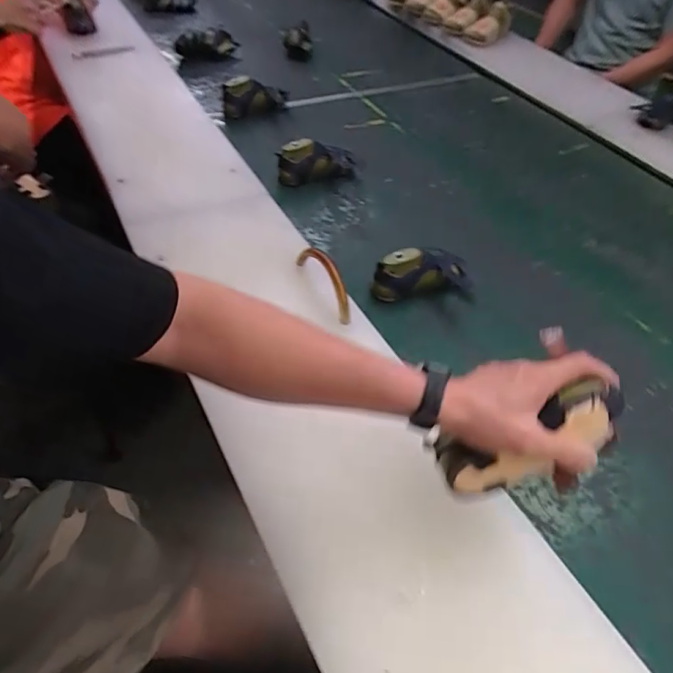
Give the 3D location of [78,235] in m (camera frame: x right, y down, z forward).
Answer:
(-0.173, -0.068, 0.319)

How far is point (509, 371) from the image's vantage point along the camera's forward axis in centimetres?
39.7

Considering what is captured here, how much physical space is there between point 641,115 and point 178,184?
3.399 feet

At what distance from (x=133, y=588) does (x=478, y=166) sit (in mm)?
966

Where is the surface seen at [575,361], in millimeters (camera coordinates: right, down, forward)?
(198, 21, 395)

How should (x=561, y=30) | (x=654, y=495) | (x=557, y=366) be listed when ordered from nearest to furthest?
(x=557, y=366)
(x=654, y=495)
(x=561, y=30)

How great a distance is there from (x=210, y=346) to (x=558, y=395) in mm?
281

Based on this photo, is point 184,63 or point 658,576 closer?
point 658,576

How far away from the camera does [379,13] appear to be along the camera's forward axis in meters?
2.01

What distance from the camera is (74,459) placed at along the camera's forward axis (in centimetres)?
54.0

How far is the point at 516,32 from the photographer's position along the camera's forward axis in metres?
1.41

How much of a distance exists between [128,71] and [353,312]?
97.9 cm

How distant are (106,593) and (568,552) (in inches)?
18.89

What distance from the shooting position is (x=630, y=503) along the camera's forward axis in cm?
54.6

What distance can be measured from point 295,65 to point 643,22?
99.8 centimetres

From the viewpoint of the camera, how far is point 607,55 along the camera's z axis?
156.4 centimetres

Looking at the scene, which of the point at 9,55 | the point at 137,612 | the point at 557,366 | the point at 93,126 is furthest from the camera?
the point at 9,55

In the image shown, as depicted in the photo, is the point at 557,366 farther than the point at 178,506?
No

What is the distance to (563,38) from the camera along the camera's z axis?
1.49m

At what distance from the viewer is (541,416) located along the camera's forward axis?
15.10 inches

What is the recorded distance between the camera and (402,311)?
2.488 feet

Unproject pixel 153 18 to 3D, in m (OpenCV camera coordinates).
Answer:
(-0.659, -1.145, 1.710)

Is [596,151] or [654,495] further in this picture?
[596,151]
